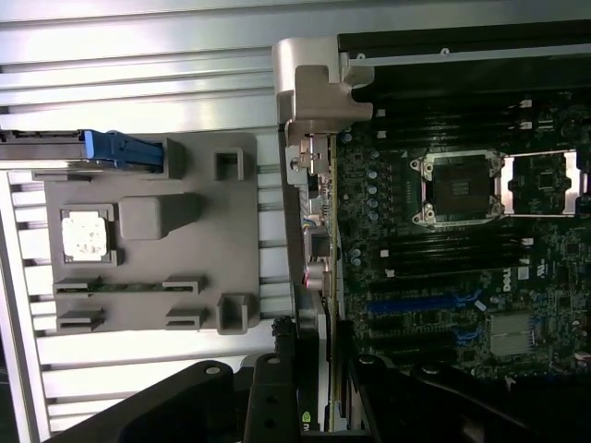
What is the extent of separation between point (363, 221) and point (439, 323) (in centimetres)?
13.8

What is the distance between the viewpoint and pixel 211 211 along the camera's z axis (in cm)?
38.1

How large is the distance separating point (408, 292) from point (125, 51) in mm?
382

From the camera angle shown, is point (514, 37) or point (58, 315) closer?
point (514, 37)

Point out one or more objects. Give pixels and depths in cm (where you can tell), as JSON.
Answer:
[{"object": "grey holder", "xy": [250, 231], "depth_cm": 38.4}, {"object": "gpu", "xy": [321, 391]}]

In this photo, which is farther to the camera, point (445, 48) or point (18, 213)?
point (18, 213)

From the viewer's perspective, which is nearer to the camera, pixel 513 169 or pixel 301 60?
pixel 301 60

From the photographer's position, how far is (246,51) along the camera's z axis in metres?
0.37

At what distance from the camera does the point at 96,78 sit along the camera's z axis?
0.37 meters

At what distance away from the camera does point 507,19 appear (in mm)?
367

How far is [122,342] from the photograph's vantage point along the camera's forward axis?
400 mm

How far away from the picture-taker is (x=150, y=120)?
1.225ft

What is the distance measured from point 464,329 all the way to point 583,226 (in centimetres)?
16.6

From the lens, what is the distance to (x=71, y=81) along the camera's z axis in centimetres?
36.8

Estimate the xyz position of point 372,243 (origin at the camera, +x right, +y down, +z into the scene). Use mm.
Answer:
(80, 18, 373)

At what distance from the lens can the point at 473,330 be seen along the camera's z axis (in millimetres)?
388

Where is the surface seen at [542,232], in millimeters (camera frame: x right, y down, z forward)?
(261, 6, 379)

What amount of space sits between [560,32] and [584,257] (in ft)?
0.90
